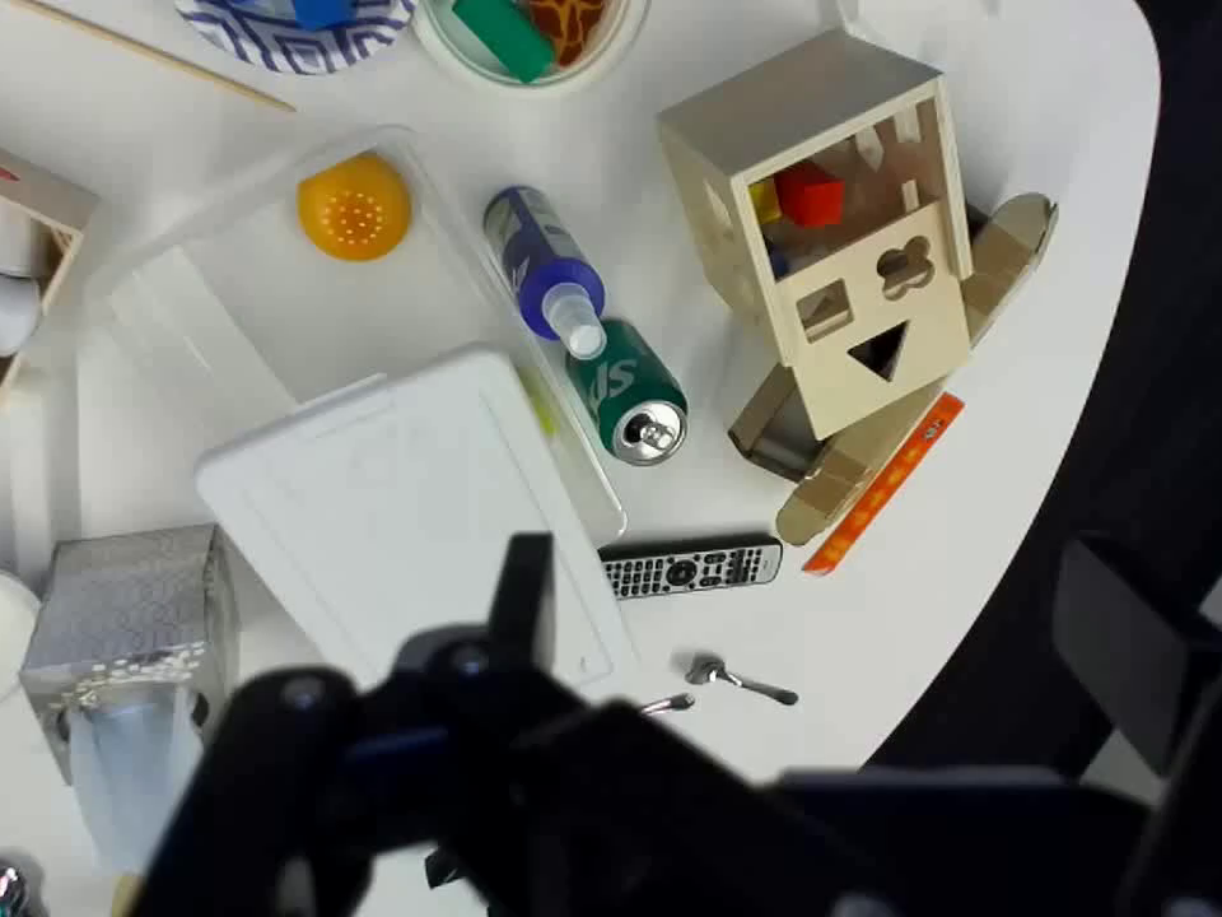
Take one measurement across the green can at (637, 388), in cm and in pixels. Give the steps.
Actual size ~ 6.1 cm
Opposite edges: (590, 414), (668, 371)
Apparent size = sqrt((668 - 590)**2 + (414 - 371)**2) = 89 px
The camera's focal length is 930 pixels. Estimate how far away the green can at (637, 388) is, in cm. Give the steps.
Distance = focal length * actual size / apparent size = 930 * 6.1 / 89 = 63.7 cm
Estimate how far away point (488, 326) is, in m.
0.69
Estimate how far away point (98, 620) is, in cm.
62.0
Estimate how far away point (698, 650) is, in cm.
95.3
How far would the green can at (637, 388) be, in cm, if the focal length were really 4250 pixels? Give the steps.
Distance = focal length * actual size / apparent size = 4250 * 6.1 / 89 = 291.3 cm
